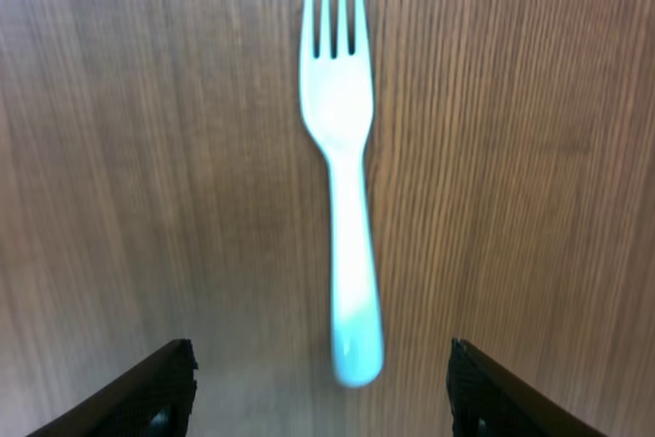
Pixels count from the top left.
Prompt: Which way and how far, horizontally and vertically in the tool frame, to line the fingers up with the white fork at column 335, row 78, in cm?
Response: right: 0.5, then up: 5.6

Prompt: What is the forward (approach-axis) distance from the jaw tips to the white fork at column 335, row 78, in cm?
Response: 7.8

